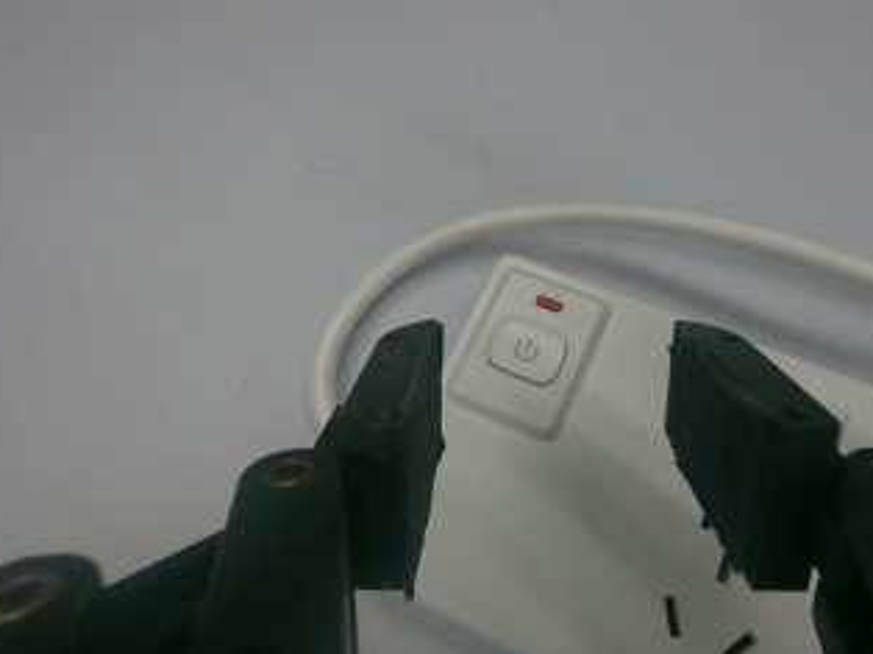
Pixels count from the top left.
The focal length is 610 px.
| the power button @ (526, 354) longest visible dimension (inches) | 0.7 |
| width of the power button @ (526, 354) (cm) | 1.2 |
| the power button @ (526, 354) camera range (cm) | 14.6 |
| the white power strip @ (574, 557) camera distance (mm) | 129 |
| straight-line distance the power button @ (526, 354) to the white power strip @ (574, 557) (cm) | 4.7 |
